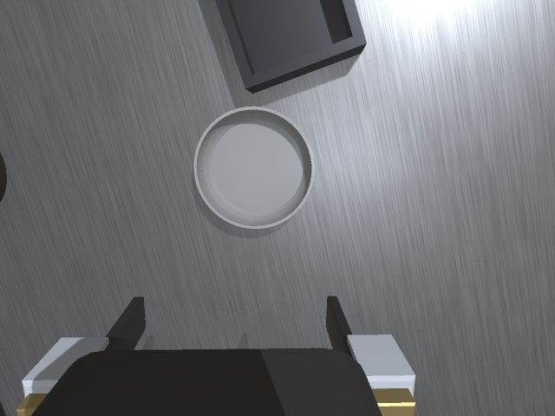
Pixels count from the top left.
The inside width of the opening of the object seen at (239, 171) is 3.5 in.
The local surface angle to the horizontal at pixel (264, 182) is 0°.
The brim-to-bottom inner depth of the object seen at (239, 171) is 0.7 in.
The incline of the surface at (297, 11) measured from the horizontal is 0°.
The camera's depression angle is 78°.
